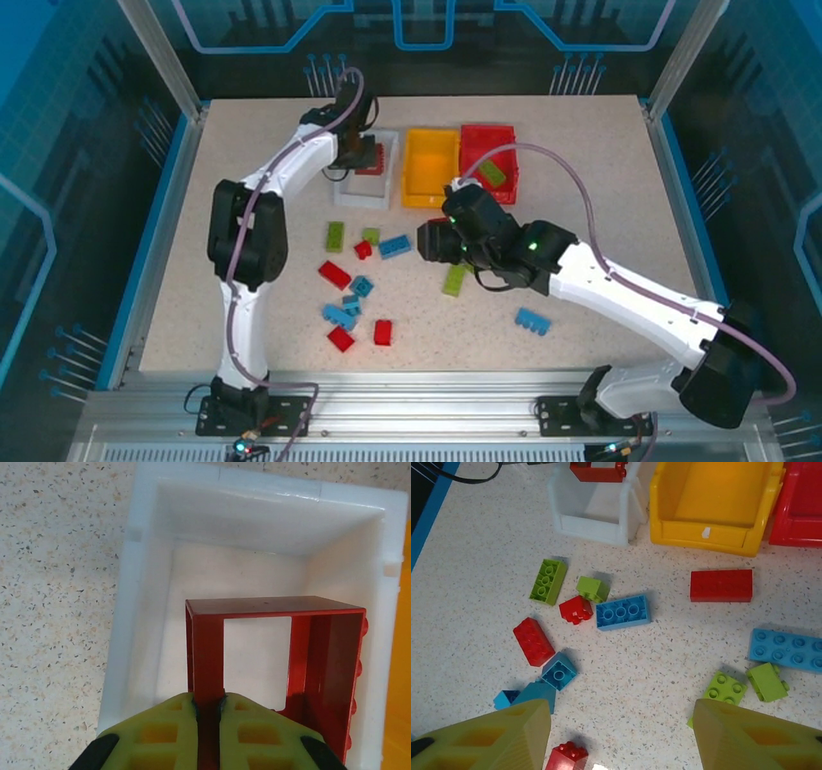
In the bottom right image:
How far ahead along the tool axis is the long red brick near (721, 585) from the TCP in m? 0.193
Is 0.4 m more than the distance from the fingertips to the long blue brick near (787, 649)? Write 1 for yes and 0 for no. 1
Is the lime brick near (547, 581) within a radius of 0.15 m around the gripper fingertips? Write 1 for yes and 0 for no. 0
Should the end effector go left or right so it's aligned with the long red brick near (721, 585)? right
